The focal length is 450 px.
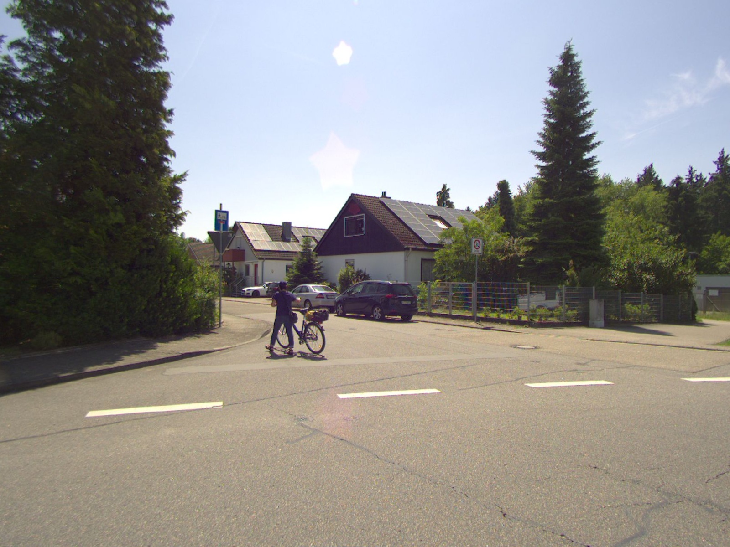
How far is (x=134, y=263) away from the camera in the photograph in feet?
33.0

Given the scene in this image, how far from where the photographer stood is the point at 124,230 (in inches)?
368

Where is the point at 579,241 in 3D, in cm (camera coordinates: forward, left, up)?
(2280, -1074, 153)

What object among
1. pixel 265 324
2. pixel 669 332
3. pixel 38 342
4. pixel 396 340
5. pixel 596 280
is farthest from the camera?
pixel 596 280

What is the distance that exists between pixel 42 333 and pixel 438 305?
18339 millimetres

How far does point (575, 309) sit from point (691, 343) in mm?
7337

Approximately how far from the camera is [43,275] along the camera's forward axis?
925 cm

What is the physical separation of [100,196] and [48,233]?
1.34m

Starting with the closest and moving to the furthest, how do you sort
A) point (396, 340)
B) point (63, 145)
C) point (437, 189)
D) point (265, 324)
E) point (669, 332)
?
point (63, 145)
point (396, 340)
point (265, 324)
point (669, 332)
point (437, 189)

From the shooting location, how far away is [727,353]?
406 inches

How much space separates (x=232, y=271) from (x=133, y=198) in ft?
121

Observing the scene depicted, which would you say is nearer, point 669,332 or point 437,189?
point 669,332

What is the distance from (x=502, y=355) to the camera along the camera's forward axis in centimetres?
948

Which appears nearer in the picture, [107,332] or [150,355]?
[150,355]

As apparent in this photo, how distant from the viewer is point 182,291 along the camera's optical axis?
37.8 ft

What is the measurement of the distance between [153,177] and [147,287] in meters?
2.80

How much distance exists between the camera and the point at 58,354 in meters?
7.90

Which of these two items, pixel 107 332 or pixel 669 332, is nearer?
pixel 107 332

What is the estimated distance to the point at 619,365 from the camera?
342 inches

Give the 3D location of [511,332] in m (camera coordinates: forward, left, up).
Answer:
(14.39, -4.66, -1.79)

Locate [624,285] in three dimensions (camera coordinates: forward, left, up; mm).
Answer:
(25761, -14662, -658)

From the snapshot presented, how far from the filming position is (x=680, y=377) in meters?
7.48

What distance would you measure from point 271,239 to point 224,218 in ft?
105
